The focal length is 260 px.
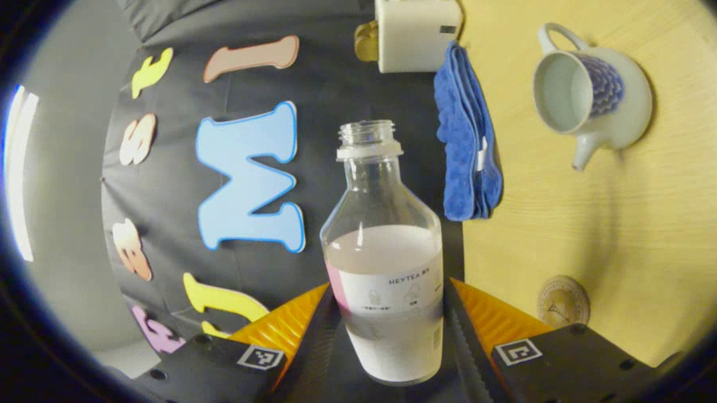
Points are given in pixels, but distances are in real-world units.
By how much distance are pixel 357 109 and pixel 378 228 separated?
0.484m

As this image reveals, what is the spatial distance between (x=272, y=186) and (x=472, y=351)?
20.36 inches

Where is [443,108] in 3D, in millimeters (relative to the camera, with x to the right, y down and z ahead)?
(170, -211, 461)

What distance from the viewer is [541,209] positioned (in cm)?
24.6

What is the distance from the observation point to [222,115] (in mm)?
539

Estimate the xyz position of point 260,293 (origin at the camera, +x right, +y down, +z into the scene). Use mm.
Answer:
(-229, 247, 530)

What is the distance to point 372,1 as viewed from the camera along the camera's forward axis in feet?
1.442

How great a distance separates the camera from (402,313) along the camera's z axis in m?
0.107

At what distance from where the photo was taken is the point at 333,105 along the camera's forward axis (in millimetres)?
526

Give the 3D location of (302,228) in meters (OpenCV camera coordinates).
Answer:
(-0.115, 0.064, 0.517)

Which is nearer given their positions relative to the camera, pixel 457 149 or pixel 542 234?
pixel 542 234

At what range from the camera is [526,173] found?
269 mm

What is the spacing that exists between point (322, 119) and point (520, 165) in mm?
414

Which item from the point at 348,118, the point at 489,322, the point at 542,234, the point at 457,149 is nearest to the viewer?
the point at 489,322

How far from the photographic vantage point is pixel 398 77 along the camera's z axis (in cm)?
51.6

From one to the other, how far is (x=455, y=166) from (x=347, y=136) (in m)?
0.382

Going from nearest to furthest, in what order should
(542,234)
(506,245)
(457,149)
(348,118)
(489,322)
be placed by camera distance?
1. (489,322)
2. (542,234)
3. (506,245)
4. (457,149)
5. (348,118)

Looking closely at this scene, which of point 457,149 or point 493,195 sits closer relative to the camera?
point 493,195

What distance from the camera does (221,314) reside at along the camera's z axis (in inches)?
21.73

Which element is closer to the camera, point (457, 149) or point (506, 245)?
point (506, 245)

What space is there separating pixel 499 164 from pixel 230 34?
30.43 inches

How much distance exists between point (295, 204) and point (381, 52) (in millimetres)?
389

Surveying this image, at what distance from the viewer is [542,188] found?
0.238 metres
